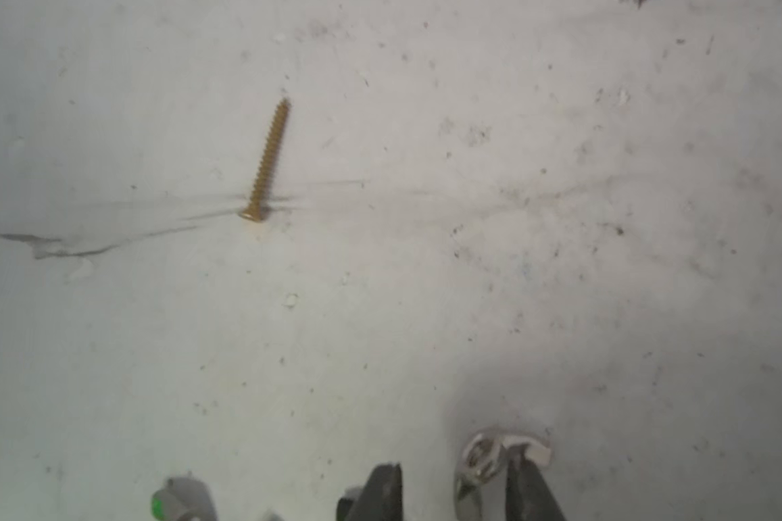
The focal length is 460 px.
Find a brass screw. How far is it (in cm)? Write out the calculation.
Location: (256, 209)
Edges: (250, 219), (290, 104)
Span in the image = √((290 − 250)² + (219 − 104)²) = 122 px
Actual span ≈ 3.8 cm
Distance = focal length × actual span / span in the image = 460 × 3.8 / 122 = 14.3 cm
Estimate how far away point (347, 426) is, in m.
0.13
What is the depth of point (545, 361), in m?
0.12
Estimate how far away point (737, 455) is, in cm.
11.0
